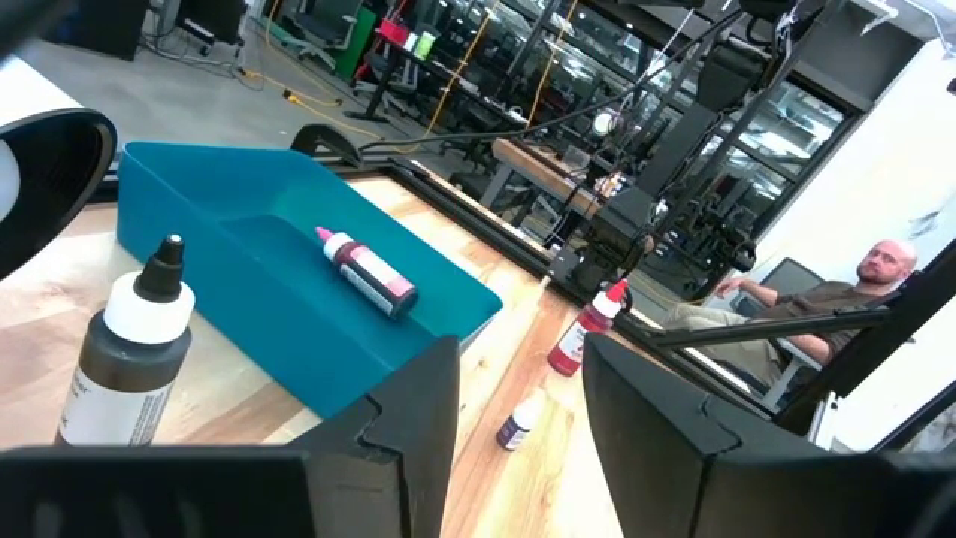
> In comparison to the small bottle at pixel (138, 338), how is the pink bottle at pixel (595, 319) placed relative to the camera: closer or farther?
Farther.
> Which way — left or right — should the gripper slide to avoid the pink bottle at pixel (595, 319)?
Left.
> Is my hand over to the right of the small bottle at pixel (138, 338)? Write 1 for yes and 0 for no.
1
